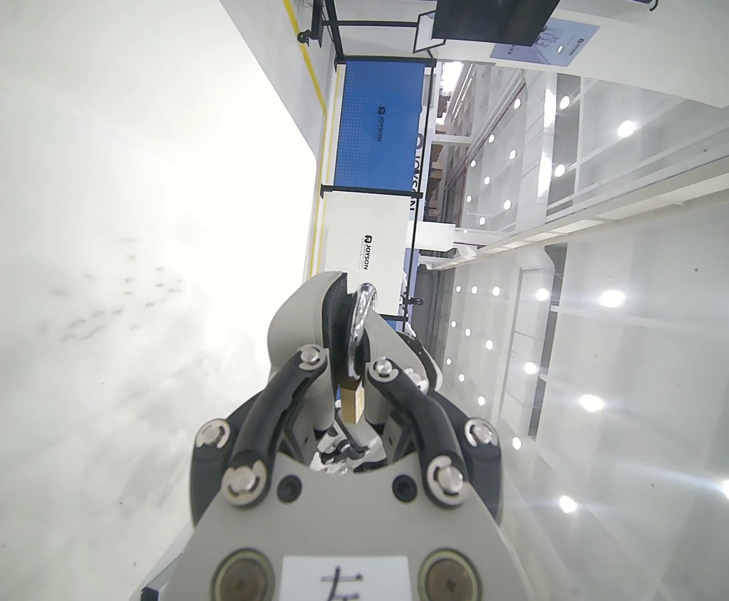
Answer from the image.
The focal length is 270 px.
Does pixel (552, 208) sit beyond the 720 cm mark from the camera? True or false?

false

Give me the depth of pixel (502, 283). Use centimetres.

approximately 527.7 cm

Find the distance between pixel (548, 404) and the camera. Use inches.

approximately 160.0 in

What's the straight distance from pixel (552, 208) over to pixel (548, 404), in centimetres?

approximately 300.2 cm

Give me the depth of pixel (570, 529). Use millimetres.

approximately 3377 mm

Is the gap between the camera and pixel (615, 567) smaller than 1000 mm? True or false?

false

